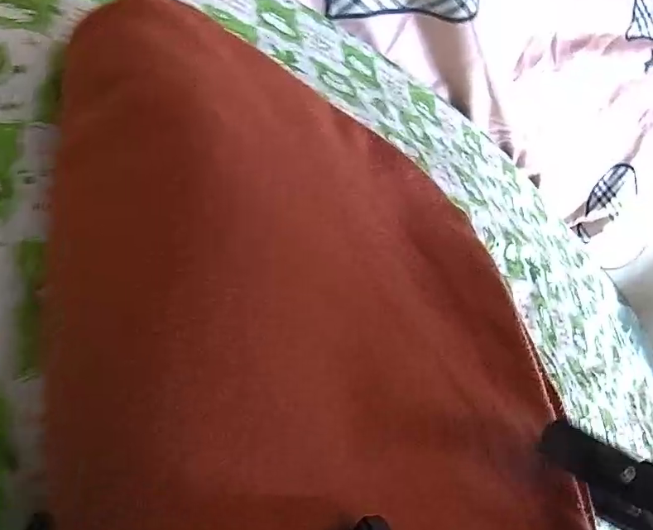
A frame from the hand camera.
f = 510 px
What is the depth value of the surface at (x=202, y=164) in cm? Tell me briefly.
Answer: 13.4 cm from the camera.
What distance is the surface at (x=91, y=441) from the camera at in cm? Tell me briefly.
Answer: It's 9.1 cm away.
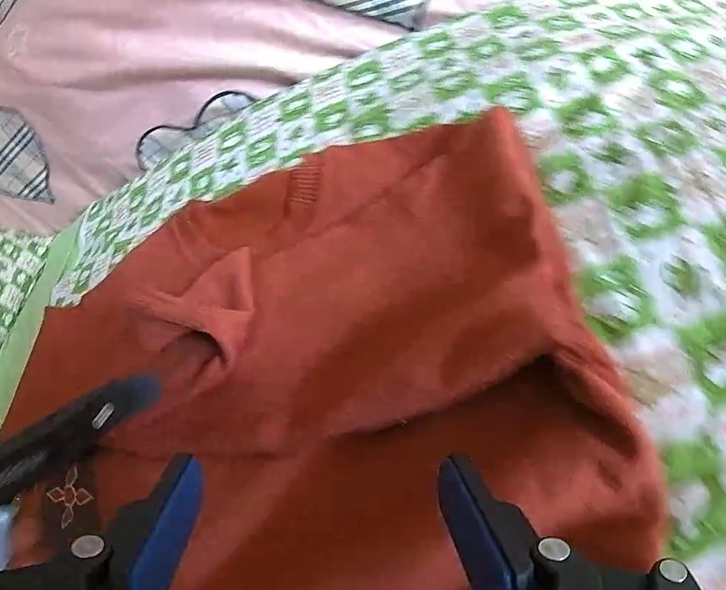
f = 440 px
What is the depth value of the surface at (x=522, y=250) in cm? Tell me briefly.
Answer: 21.0 cm from the camera.
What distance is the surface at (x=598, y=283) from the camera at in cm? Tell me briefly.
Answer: It's 19.0 cm away.
